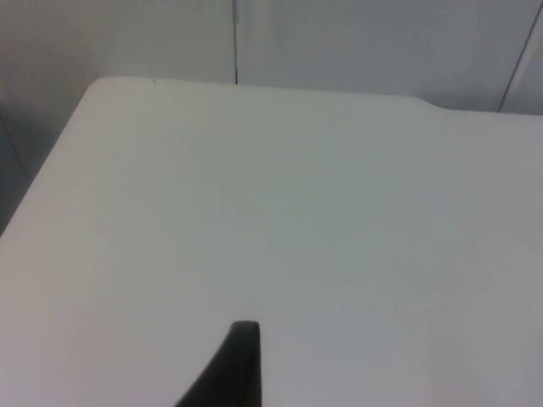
Of the spot at pixel (259, 226) and the spot at pixel (13, 47), the lower depth value goes to the spot at pixel (259, 226).
The camera is separated from the spot at pixel (96, 14) by 72 cm.
The z-distance from the camera to the spot at pixel (85, 128) is 70 cm.
From the spot at pixel (155, 287) to the spot at pixel (161, 236) it is 7 cm.
